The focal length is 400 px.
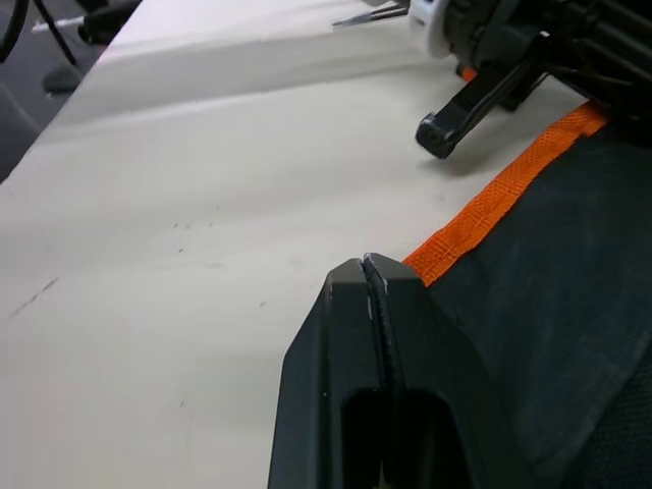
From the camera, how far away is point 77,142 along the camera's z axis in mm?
174

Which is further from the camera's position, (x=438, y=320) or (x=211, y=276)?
(x=211, y=276)

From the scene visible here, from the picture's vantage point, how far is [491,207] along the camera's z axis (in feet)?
0.378

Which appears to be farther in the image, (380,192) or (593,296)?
(380,192)

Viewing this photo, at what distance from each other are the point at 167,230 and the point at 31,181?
3.00 inches

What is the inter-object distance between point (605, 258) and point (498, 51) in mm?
75

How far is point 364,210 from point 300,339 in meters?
0.060

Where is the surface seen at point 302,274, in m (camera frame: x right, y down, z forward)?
(-0.006, 0.008, 0.108)

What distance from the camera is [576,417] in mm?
77

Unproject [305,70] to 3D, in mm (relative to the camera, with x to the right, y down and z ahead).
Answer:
(-9, -79, 184)

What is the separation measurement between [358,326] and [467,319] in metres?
0.039

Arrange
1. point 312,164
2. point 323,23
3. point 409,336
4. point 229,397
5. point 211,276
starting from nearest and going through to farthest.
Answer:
point 409,336, point 229,397, point 211,276, point 312,164, point 323,23

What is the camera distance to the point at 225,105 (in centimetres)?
17.5

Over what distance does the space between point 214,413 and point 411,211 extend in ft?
0.244

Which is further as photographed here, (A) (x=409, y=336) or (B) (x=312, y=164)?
(B) (x=312, y=164)

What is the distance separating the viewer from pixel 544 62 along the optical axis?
0.429 feet

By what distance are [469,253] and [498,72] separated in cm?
6.8

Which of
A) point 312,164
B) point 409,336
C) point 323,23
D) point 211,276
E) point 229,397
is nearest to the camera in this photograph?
point 409,336

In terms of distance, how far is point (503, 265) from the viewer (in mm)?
103

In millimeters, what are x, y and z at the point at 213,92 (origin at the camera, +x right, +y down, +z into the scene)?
(-51, -70, 185)

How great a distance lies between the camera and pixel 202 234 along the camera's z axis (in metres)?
0.125

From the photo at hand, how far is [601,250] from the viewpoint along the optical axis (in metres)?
0.101

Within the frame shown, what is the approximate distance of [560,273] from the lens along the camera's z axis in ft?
0.323
